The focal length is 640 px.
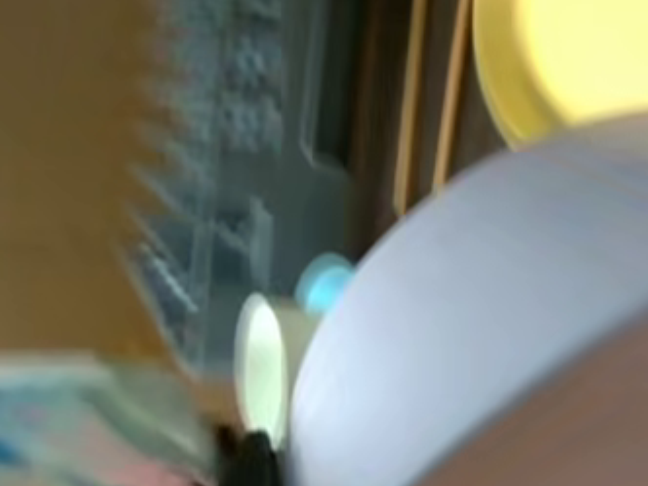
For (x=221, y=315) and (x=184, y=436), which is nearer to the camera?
(x=221, y=315)

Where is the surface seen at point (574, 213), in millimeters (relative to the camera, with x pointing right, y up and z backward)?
(25, 3, -65)

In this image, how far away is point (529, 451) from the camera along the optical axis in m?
0.12

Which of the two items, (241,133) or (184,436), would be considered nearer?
(241,133)

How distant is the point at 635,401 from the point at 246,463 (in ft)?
0.26

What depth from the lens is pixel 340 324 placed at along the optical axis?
0.285ft

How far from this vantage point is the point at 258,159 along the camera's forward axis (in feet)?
1.43

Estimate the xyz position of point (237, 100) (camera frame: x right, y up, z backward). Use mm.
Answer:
(-59, 95, -423)

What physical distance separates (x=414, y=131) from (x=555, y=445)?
0.895 feet

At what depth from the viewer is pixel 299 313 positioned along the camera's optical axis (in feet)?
1.08

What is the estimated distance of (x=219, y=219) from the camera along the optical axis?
0.43 metres

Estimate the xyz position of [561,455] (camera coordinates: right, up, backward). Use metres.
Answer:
(0.044, -0.040, -0.122)

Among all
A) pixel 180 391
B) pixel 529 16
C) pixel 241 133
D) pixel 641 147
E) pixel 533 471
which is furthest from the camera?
pixel 180 391

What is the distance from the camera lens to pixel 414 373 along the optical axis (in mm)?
65

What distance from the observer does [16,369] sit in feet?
3.13

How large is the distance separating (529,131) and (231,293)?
0.25 m

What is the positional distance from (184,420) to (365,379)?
3.543ft

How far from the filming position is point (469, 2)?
0.33 m

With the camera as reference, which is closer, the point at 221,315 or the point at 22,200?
the point at 221,315

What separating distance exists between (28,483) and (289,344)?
910 mm

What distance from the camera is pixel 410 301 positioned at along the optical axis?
7.5 cm

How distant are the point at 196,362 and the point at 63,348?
0.62 meters

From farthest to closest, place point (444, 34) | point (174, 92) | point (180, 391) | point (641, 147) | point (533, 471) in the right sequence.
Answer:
point (180, 391), point (174, 92), point (444, 34), point (533, 471), point (641, 147)
